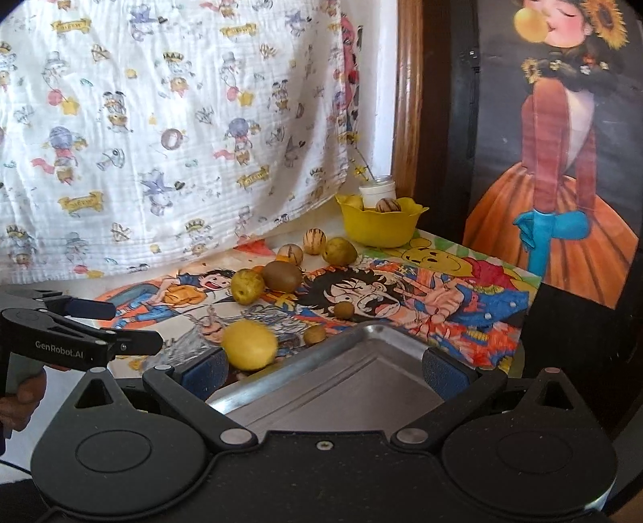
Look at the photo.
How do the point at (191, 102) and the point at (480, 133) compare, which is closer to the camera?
The point at (191, 102).
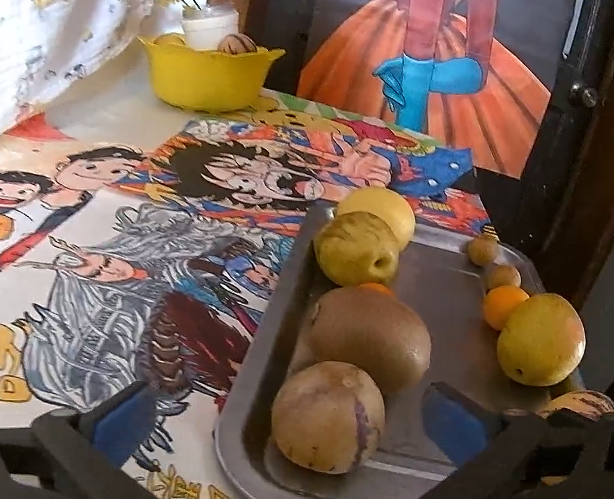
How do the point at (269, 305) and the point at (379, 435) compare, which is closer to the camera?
The point at (379, 435).
